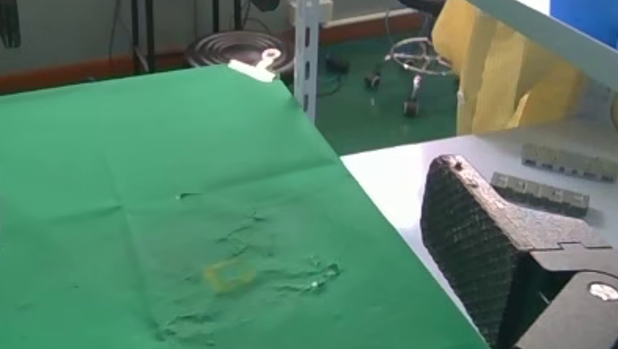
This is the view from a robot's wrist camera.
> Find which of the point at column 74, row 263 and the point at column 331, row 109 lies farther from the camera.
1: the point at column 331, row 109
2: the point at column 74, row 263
1
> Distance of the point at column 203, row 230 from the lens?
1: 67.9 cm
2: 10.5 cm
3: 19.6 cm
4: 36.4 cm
1
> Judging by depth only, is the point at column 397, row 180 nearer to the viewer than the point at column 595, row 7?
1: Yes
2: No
2
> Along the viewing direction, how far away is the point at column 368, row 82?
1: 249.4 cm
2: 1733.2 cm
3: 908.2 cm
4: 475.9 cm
1
